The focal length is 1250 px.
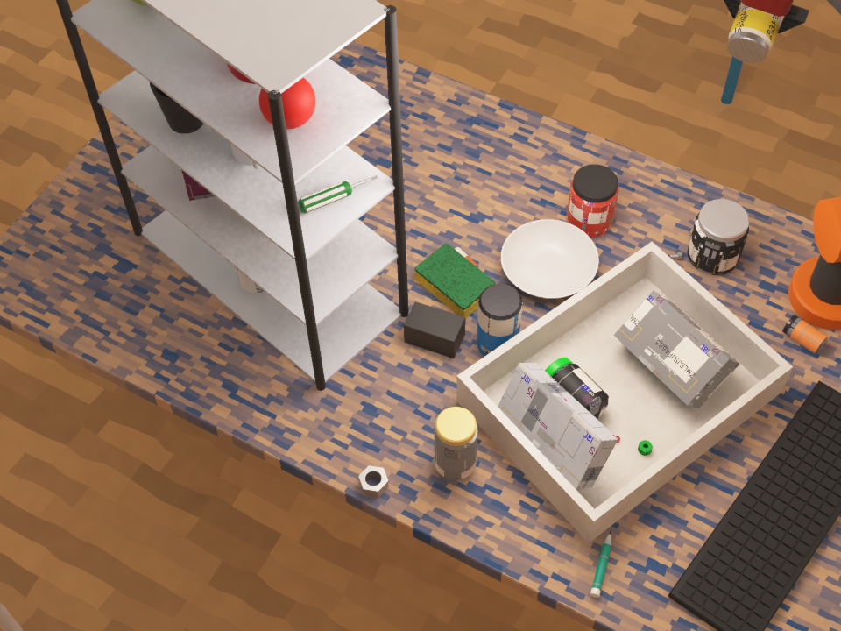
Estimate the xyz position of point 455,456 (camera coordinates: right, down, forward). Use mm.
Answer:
(49, 200, 1772)

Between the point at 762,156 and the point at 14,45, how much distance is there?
1.951 meters

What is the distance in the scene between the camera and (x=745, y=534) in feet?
5.813

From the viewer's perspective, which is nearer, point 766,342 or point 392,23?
point 392,23

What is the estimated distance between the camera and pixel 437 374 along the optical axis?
1.943m

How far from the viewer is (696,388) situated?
1.843 metres

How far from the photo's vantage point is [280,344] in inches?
77.63

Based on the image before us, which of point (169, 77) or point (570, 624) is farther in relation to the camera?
point (570, 624)

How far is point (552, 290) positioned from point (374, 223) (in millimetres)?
326

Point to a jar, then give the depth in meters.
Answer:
(455,443), 1.744 meters

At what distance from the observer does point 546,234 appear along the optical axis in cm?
206.8

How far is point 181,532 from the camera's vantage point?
2510mm

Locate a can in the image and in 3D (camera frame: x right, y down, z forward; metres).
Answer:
[498,316], at (0.115, 0.002, 1.856)

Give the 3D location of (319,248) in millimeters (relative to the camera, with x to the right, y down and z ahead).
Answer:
(-136, -90, 1678)

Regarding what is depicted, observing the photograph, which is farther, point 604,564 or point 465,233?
point 465,233

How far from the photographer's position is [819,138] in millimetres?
3066

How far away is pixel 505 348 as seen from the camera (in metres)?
1.879

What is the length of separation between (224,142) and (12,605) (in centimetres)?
115.8

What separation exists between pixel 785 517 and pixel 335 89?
2.876 feet
